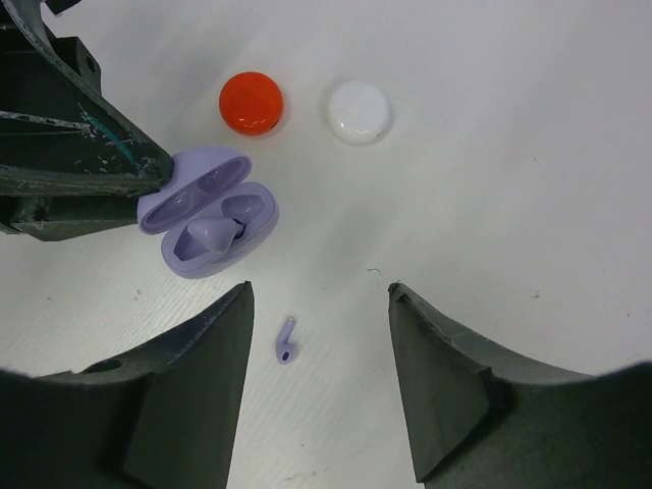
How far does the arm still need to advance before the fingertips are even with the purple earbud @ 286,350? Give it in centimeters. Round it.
4
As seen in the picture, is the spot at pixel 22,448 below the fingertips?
yes
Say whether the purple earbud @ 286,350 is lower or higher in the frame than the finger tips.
lower
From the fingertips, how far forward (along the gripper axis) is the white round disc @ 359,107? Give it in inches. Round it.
7
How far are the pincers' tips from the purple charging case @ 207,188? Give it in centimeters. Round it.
6
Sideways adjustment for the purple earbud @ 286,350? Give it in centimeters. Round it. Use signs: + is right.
-3
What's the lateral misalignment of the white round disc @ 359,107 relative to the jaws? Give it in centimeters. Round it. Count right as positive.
3
